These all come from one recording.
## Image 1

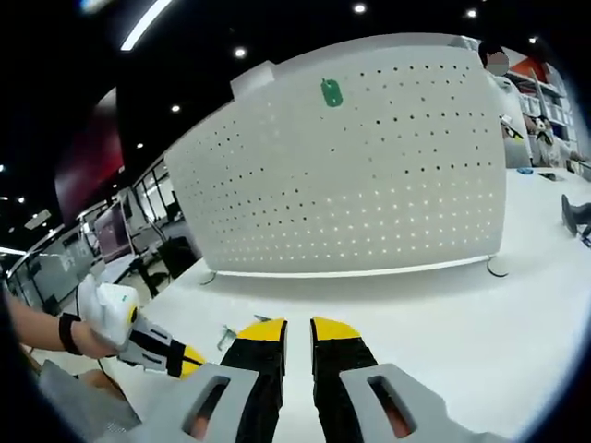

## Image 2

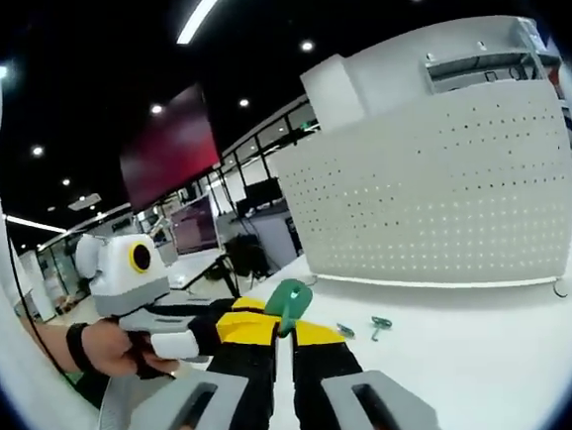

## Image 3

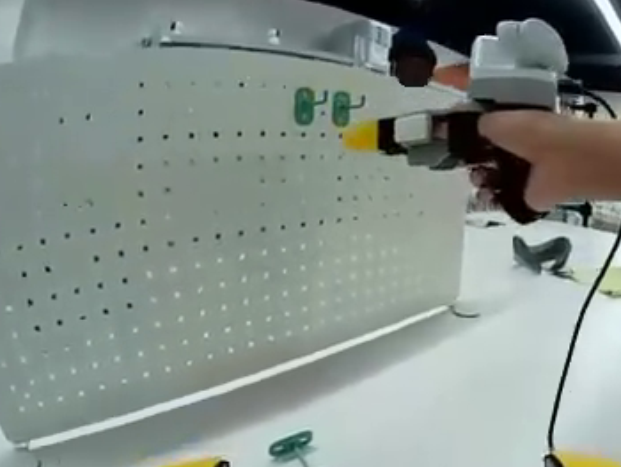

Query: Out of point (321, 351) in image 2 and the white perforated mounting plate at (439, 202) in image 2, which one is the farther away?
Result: white perforated mounting plate at (439, 202) in image 2
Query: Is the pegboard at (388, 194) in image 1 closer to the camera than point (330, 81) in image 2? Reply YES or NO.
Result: YES
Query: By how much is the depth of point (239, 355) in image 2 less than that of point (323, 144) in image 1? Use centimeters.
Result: 20.7
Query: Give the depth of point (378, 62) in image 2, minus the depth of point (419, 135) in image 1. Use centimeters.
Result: 181.5
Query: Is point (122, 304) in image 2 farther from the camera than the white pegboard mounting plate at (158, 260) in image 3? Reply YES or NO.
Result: NO
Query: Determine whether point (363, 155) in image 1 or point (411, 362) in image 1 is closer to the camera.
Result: point (411, 362) in image 1
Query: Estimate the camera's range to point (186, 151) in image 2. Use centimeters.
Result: 66.7
